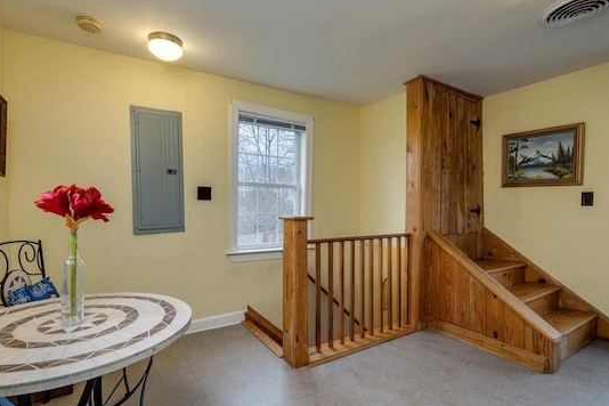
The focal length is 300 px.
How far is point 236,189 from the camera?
3.06 m

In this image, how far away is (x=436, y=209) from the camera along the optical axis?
10.1 ft

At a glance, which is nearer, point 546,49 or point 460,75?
point 546,49

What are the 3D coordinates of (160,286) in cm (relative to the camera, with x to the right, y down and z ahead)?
(-130, 76, 265)

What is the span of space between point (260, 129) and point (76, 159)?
168 centimetres

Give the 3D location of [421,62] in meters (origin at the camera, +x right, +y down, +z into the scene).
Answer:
(1.01, -1.22, 2.73)

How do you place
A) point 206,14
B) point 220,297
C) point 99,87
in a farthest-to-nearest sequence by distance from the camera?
point 220,297
point 99,87
point 206,14

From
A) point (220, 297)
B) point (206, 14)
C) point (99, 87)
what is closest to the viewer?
point (206, 14)

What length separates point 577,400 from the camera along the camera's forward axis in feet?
6.04

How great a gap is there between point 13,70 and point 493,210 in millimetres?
4535

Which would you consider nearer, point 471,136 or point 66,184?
point 66,184

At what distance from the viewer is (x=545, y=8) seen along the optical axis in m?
2.01

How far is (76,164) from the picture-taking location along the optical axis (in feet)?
7.78

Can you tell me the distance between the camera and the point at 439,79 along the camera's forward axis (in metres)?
3.06

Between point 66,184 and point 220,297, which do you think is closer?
point 66,184

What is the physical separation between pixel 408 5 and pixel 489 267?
7.97ft

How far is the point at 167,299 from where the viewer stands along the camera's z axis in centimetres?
152

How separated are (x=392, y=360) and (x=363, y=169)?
7.72 feet

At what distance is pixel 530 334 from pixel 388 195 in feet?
6.15

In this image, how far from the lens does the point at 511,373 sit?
2.14 m

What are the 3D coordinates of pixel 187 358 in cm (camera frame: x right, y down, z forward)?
(-92, 123, 230)

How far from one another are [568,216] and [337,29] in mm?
2736

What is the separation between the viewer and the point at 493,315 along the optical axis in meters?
2.49
